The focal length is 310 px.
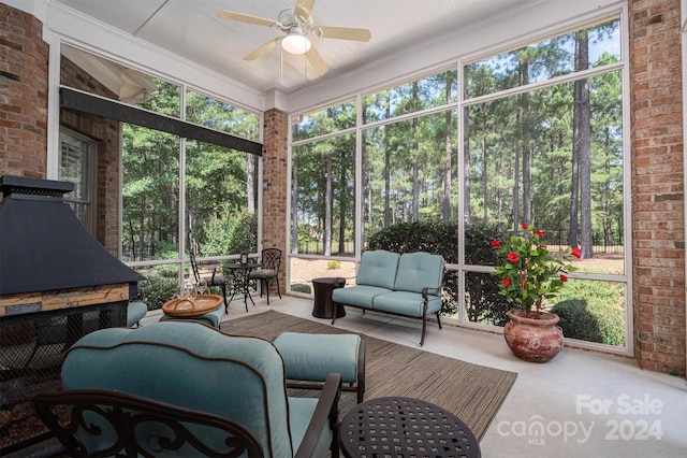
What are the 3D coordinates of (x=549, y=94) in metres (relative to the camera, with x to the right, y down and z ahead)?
(2.30, -1.51, 3.53)

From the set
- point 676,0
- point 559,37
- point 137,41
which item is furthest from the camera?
point 137,41

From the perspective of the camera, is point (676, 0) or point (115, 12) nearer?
point (676, 0)

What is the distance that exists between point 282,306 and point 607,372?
158 inches

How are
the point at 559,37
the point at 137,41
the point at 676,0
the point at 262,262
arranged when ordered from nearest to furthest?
the point at 676,0 < the point at 559,37 < the point at 137,41 < the point at 262,262

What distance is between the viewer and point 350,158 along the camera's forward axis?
5.17m

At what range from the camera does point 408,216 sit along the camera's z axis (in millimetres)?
4547

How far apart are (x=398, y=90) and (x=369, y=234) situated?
2.21 m

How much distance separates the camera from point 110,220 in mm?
3990

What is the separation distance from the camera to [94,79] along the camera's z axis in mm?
3885

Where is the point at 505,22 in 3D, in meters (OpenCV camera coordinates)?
(1.91, -2.44, 3.72)

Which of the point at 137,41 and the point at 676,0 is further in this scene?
the point at 137,41

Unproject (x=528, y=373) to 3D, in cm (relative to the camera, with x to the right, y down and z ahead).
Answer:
(160, 125, 272)

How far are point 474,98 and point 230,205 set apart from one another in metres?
4.04

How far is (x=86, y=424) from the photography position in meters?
0.87

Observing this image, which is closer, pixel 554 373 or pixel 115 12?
pixel 554 373

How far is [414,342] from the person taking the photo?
11.6 ft

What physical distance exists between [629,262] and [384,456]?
131 inches

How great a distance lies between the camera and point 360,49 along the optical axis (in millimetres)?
4457

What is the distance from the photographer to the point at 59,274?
1806 millimetres

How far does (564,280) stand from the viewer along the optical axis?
285 centimetres

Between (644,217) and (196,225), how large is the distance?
5372 millimetres

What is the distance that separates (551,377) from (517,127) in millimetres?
2673
